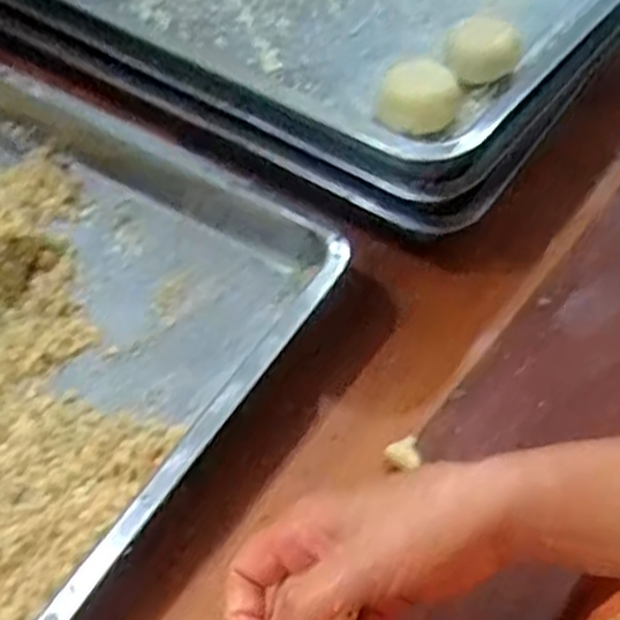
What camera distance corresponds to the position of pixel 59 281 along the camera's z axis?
1.820 ft

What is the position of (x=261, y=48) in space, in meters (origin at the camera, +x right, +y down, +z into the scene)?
(-0.035, -0.191, 0.624)

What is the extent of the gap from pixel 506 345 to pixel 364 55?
0.24 metres

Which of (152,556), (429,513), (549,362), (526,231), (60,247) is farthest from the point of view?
(526,231)

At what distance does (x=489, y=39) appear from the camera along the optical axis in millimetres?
573

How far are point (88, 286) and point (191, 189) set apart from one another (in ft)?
0.30

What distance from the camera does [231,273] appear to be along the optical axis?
54.4cm

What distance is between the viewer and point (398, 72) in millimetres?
543

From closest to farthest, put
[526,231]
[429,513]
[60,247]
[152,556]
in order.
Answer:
[429,513], [152,556], [60,247], [526,231]

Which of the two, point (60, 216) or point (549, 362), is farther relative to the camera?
point (60, 216)

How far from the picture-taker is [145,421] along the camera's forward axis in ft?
1.59

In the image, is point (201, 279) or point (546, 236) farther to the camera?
point (546, 236)

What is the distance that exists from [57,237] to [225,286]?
128 millimetres

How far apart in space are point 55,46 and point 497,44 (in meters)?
0.33

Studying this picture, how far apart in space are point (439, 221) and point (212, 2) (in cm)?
26.8

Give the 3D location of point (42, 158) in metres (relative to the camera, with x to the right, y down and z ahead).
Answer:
(-0.189, -0.107, 0.610)

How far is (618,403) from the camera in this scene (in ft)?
1.72

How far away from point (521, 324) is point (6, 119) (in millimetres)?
409

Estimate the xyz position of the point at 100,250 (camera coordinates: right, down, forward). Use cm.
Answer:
(-14.0, -3.9, 56.9)

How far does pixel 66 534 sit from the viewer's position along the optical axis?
0.43 m

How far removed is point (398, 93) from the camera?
54.0cm

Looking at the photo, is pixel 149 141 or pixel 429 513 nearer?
pixel 429 513

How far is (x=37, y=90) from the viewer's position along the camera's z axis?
1.951 ft
